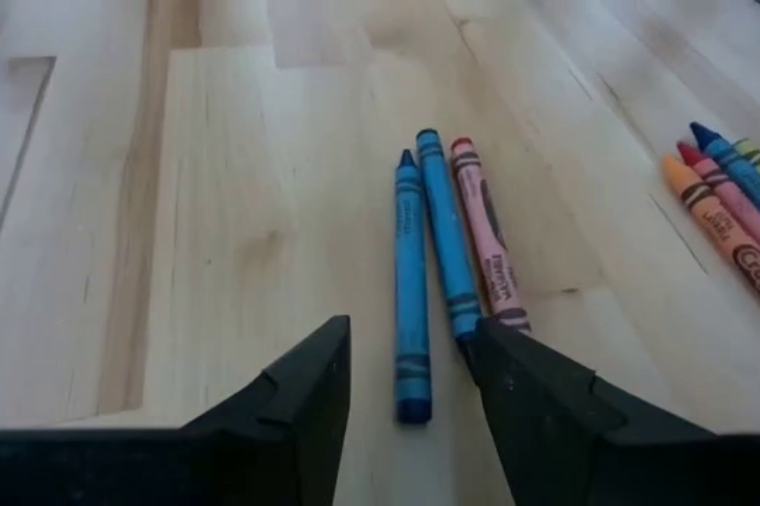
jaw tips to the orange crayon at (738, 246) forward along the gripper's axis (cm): 3.8
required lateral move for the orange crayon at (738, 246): right
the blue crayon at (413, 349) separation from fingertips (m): 0.005
